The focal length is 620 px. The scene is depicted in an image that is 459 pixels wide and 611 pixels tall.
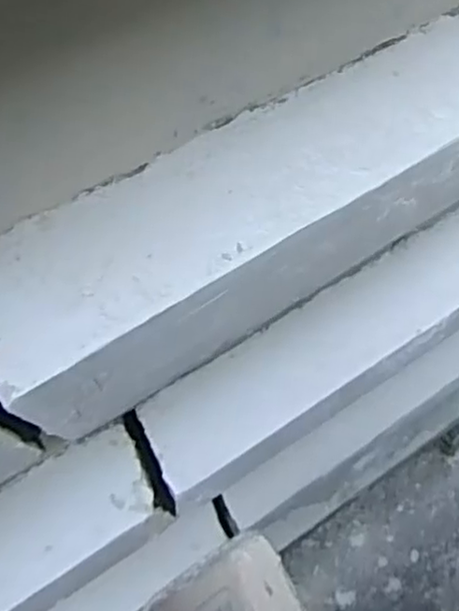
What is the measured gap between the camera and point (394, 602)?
144.7 centimetres

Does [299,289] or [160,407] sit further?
[160,407]

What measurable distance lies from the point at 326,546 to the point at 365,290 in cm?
105.8

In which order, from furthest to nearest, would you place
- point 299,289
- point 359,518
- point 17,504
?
point 359,518, point 17,504, point 299,289

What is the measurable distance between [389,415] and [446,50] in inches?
22.33

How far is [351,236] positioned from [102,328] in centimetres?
14.2

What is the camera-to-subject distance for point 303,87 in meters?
0.357

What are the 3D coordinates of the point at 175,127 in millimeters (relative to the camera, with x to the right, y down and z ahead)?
(-30, -101, 345)

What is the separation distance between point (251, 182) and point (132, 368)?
114 millimetres

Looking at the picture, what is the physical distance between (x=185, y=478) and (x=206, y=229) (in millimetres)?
306

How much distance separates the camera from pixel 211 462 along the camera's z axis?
0.582m

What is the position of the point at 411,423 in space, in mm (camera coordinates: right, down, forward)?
(318, 195, 1088)

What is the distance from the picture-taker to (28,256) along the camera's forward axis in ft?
1.141

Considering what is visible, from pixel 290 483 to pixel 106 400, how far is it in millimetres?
525

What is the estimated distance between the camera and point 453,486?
1504 mm

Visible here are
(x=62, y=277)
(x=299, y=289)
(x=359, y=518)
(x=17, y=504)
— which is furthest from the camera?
(x=359, y=518)

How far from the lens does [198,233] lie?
13.03 inches

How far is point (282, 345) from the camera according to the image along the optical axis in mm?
596

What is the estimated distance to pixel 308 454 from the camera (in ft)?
2.758

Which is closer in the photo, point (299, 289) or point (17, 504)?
point (299, 289)

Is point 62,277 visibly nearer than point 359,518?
Yes

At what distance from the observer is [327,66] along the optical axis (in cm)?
35.4

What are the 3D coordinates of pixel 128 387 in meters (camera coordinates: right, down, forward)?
(-0.049, 0.038, 0.365)
